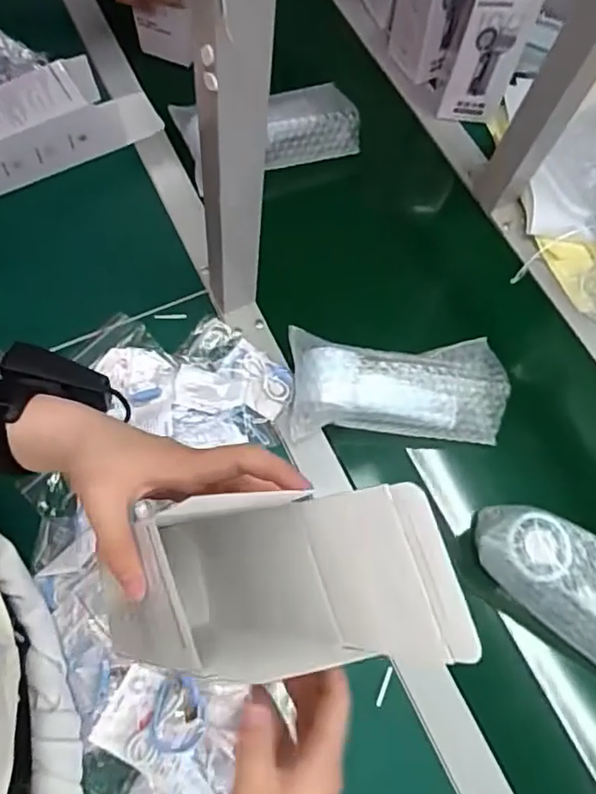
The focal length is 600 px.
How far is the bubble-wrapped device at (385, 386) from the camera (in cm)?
57.9
